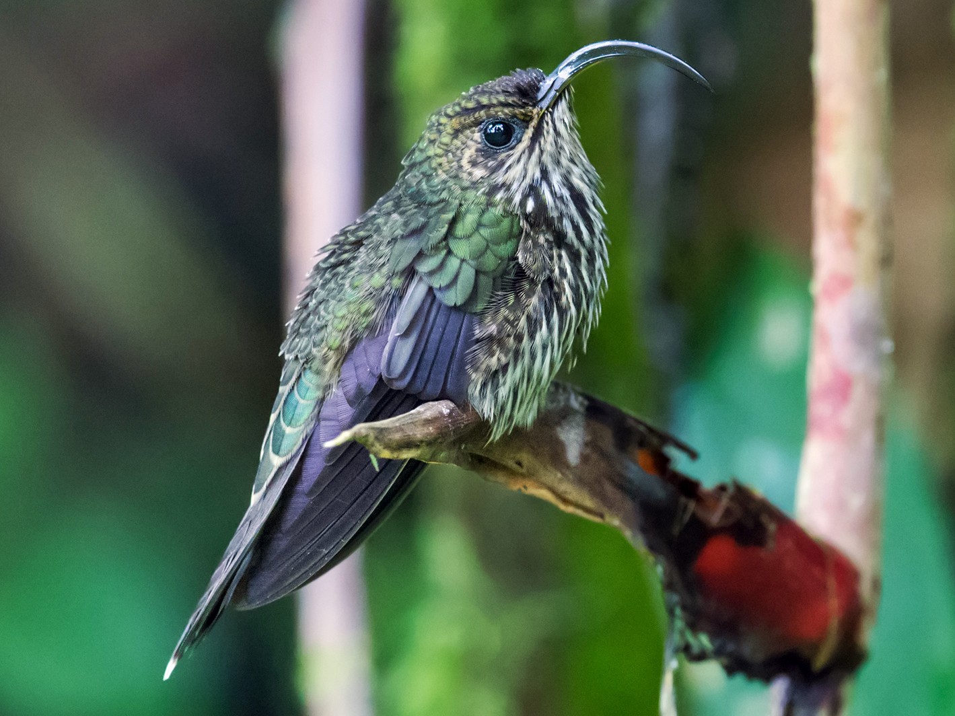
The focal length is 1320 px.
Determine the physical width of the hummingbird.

Something like 3.9 centimetres.

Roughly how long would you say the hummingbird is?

11.4 centimetres.

